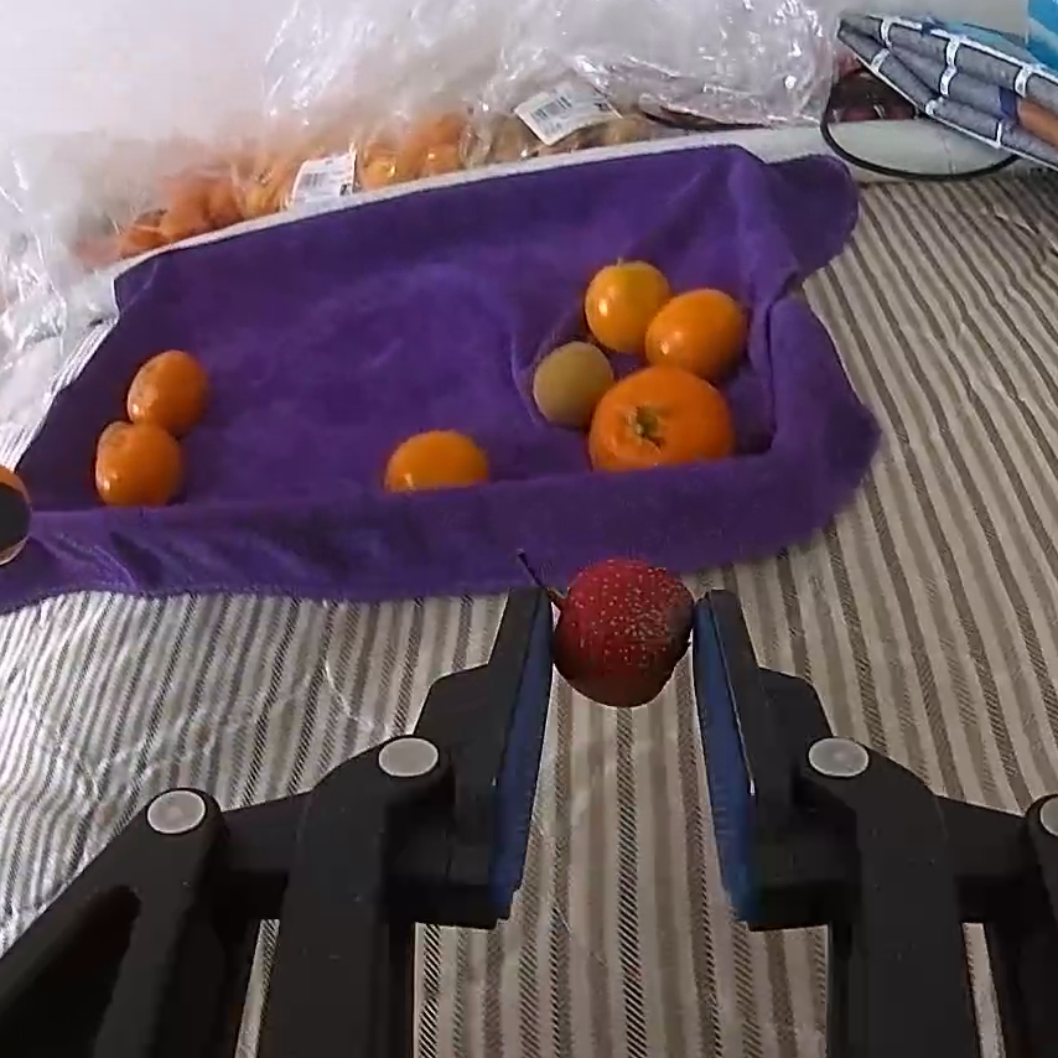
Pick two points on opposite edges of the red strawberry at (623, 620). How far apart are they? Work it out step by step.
Real size ≈ 2.3 cm
Endpoints: (612, 706), (631, 561)
Size in pixels = √((631 - 612)² + (706 - 561)²) = 146 px
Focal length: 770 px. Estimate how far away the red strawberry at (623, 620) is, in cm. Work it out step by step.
Distance from the camera = focal length × real size / size in pixels = 770 × 2.3 / 146 = 12.1 cm
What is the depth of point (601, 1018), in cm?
12.9
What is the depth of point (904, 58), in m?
0.339
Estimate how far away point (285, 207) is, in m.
0.445
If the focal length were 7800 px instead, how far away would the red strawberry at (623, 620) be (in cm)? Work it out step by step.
Distance from the camera = focal length × real size / size in pixels = 7800 × 2.3 / 146 = 122.9 cm
